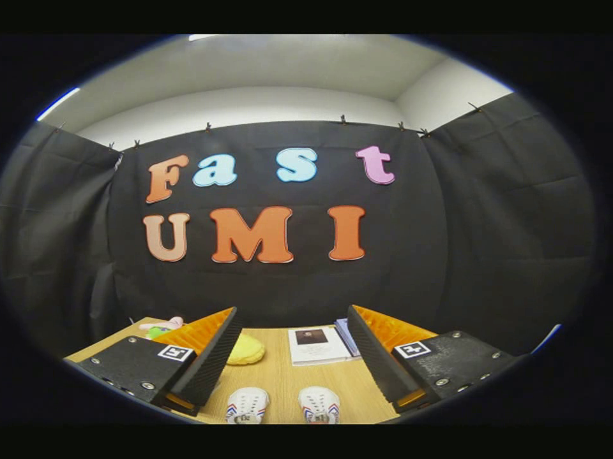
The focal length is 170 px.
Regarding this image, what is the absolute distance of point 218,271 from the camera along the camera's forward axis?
620 millimetres

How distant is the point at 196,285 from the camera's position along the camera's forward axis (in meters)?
0.598

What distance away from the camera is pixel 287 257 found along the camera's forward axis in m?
0.670

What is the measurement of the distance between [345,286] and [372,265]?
0.151 m

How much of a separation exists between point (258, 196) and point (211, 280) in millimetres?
400

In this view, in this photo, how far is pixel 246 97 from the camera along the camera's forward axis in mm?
1197

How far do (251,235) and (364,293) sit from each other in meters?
0.540

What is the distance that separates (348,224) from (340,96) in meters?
1.524

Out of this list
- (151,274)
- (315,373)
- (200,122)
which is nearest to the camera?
(315,373)

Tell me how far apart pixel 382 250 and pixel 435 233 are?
0.366 metres

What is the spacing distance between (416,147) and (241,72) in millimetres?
1576

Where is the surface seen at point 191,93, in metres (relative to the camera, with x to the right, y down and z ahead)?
(-1.089, -1.335, 1.077)

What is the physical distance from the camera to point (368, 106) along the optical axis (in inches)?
58.26

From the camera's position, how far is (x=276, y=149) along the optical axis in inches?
27.60

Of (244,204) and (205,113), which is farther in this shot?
(205,113)

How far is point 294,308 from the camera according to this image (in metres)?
0.659

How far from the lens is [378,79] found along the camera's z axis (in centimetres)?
131.0

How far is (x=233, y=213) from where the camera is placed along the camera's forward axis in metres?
0.646

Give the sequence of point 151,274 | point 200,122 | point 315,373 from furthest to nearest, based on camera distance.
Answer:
1. point 200,122
2. point 151,274
3. point 315,373

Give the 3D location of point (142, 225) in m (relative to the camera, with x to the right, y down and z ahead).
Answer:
(-0.762, -0.006, 0.563)

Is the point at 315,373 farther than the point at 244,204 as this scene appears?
No

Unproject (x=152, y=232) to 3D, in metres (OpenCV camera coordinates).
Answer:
(-0.688, 0.022, 0.572)

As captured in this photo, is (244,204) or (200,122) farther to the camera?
(200,122)
